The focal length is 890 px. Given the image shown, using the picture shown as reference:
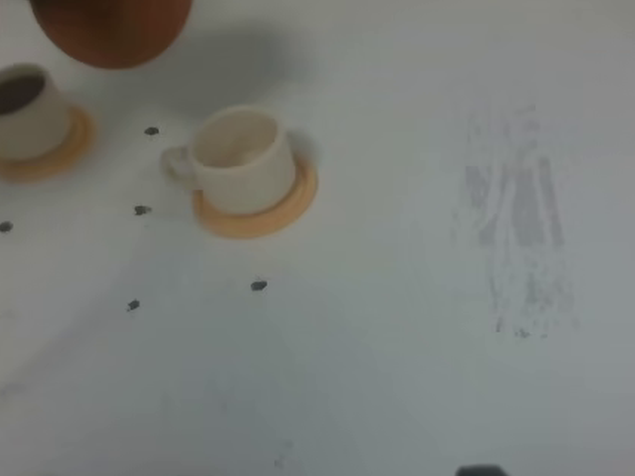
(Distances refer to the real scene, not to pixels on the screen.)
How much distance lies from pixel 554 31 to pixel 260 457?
1.097 ft

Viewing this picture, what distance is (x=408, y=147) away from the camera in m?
0.529

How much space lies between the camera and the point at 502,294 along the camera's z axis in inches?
17.40

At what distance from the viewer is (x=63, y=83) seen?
0.645 m

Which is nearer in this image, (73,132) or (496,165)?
(496,165)

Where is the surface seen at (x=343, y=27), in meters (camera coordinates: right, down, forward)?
(0.018, -0.144, 0.626)

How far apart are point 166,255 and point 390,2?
0.835 ft

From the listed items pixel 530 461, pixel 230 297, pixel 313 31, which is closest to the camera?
pixel 530 461

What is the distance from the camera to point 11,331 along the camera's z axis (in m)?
0.488

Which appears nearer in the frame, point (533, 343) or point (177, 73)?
point (533, 343)

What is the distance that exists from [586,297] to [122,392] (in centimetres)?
23.2

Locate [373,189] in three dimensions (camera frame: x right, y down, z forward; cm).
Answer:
(3.2, -2.8, 51.1)

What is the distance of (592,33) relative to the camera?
0.566 m

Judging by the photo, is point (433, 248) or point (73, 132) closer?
point (433, 248)

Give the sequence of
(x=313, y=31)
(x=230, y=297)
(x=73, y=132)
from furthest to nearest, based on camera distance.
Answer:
(x=313, y=31)
(x=73, y=132)
(x=230, y=297)

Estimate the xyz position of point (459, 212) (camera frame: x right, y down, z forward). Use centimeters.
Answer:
(7.6, -1.3, 48.5)

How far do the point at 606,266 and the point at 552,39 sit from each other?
18.8 centimetres

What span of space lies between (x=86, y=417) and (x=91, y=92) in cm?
27.4

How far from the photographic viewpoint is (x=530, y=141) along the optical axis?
512 millimetres

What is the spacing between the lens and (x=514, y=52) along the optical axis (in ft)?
1.866

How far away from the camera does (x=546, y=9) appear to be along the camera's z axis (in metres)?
0.592

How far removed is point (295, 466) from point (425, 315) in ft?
0.330

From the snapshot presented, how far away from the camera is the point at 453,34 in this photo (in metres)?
0.594
